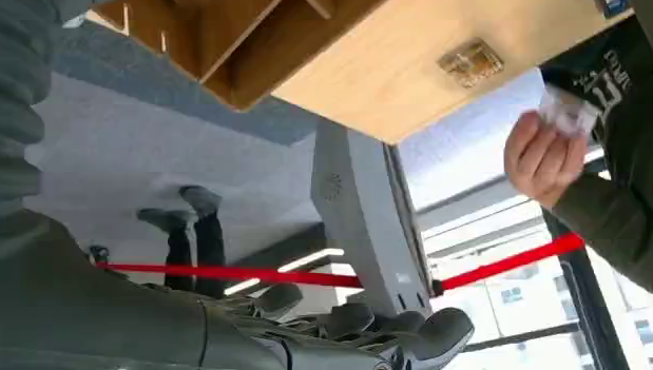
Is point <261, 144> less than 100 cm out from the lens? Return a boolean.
False
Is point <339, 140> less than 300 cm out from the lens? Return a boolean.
True
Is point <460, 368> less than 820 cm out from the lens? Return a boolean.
True
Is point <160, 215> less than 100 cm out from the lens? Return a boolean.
False
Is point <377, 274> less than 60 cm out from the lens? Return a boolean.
False
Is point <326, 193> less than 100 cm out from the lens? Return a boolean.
False
